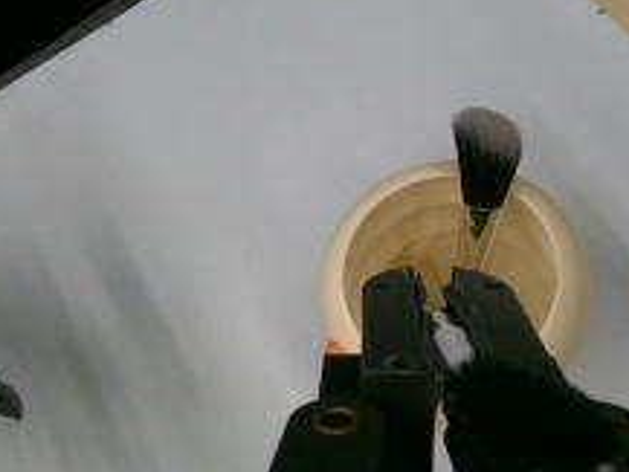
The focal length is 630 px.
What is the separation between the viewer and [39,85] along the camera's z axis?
0.447 m

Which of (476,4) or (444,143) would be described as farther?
(476,4)

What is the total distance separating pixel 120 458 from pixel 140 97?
8.88 inches

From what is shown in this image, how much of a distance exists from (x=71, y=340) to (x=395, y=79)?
0.796ft

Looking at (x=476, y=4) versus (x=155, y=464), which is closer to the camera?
(x=155, y=464)

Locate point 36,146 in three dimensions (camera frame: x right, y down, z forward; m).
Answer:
(-0.179, -0.058, 0.428)

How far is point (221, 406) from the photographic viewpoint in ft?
1.087

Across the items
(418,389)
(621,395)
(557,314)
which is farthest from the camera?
(621,395)

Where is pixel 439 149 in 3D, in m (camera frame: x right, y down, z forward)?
(0.071, -0.049, 0.356)

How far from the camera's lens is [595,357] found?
292 mm

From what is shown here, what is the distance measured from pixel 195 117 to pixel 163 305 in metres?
0.122

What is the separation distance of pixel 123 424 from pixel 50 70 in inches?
9.83

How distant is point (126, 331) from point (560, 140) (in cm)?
26.5

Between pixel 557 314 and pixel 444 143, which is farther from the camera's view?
pixel 444 143

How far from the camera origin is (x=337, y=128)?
378 millimetres

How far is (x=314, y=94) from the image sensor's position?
39.1cm

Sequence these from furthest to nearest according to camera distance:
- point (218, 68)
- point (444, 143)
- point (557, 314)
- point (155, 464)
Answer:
point (218, 68), point (444, 143), point (155, 464), point (557, 314)

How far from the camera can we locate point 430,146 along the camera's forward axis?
358mm

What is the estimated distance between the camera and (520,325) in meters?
0.090

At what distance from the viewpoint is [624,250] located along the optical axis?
308mm

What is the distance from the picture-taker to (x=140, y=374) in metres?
0.351

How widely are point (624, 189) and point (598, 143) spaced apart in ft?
0.099

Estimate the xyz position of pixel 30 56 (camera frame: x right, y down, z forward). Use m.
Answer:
(-0.215, -0.136, 0.507)
